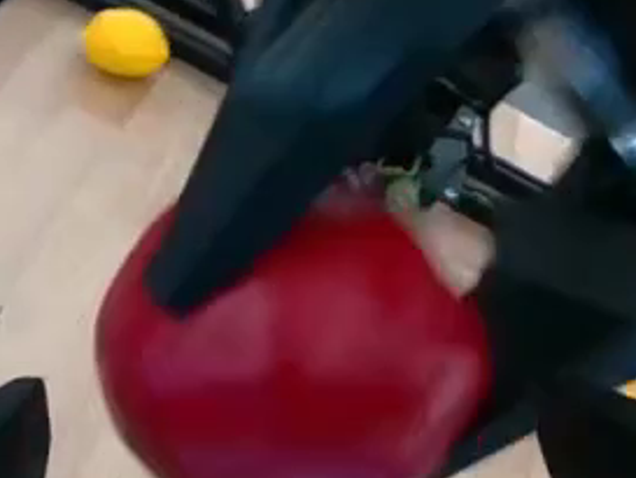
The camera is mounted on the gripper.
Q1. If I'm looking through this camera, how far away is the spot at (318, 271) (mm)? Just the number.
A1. 117

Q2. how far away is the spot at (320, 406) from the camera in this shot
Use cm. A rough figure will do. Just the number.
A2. 11

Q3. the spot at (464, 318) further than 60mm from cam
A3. yes

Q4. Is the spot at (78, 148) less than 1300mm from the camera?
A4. yes

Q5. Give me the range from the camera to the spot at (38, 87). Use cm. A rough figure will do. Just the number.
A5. 57

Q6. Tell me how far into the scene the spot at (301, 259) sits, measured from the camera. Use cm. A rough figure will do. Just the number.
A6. 12

